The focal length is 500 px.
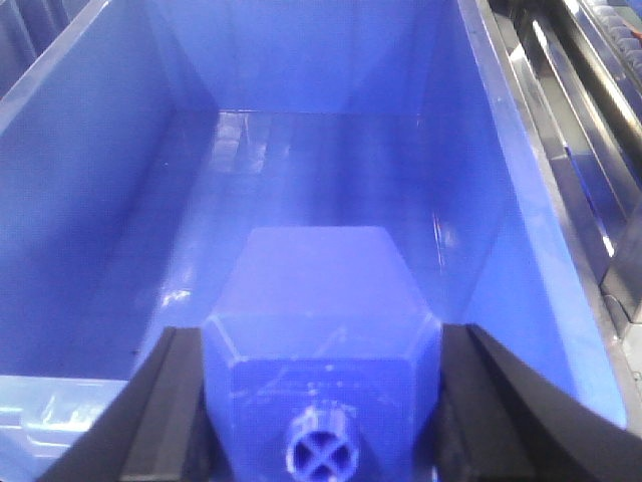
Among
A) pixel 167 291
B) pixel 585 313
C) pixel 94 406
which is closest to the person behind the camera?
pixel 94 406

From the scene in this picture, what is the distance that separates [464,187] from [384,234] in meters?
0.297

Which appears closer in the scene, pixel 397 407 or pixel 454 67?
pixel 397 407

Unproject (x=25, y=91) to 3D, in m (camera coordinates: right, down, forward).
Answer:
(-0.207, -0.093, 0.351)

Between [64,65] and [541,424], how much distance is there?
1.379 ft

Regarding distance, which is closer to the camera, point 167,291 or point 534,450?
point 534,450

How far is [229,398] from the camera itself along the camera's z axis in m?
0.078

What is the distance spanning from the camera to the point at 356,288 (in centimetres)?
9.1

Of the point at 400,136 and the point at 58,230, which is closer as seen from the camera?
the point at 58,230

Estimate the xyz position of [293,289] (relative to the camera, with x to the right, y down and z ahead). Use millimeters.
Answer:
(-5, 12, 92)

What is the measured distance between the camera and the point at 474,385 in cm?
8.9

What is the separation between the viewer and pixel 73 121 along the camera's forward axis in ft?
1.312

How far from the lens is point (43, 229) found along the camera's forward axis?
14.30 inches

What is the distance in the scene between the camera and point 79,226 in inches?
16.10

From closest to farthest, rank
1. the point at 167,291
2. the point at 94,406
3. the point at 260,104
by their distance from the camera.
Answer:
the point at 94,406
the point at 167,291
the point at 260,104

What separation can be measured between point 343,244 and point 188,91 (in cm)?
54.5

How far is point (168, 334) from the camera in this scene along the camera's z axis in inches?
4.11

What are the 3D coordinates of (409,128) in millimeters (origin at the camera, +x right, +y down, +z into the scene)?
(106, -117, 600)

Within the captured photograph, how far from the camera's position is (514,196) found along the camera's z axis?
290 mm

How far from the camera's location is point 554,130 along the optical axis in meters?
0.654

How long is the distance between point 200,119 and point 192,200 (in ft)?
0.464

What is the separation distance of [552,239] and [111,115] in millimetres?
386

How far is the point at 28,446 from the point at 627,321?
1.311 feet
